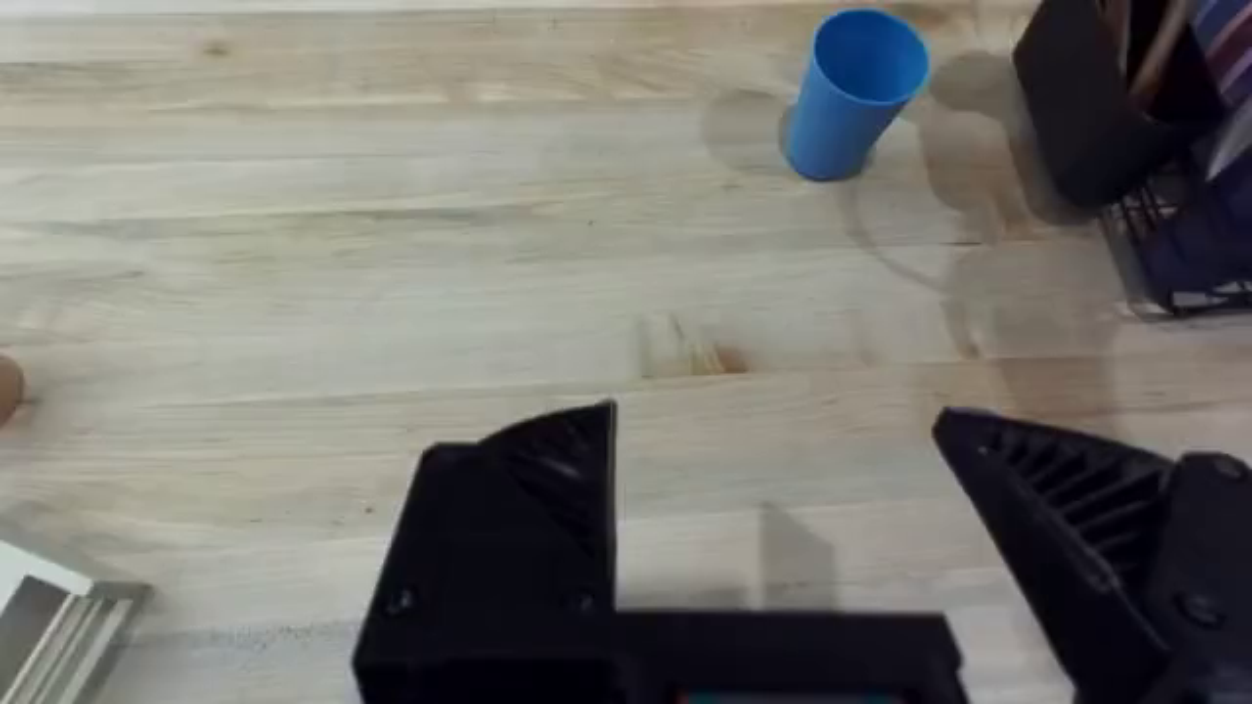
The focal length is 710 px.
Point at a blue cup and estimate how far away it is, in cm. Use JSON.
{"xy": [867, 75], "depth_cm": 50.3}
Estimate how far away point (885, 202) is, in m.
0.538
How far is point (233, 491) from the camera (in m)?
0.444
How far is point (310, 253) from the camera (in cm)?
49.9
